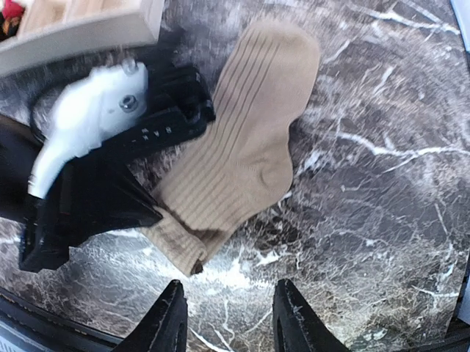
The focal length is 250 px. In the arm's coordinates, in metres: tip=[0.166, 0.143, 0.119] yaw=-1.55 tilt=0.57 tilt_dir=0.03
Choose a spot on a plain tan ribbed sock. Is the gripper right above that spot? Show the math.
Plain tan ribbed sock: pixel (232, 172)
Where the gripper would land: (231, 254)
Offset right in the picture ≈ 0.001 m
Offset up in the picture ≈ 0.068 m
Picture right, in the arm's axes = (cos(yaw), sin(yaw)) = (cos(-1.55), sin(-1.55)) = (0.021, -1.000)
Picture up, in the arm's axes = (-sin(yaw), cos(yaw)) = (1.000, 0.021)
Move = offset right · picture right + offset up · picture up = 0.001 · (0.021, -1.000) + 0.068 · (1.000, 0.021) = (0.068, 0.000) m
Target = tip + move = (0.166, 0.143) + (0.068, 0.000) = (0.234, 0.143) m
Distance to move = √(0.068² + 0.000²) = 0.068 m
Lined up (within 0.02 m)? 0.068 ≥ 0.02, so no
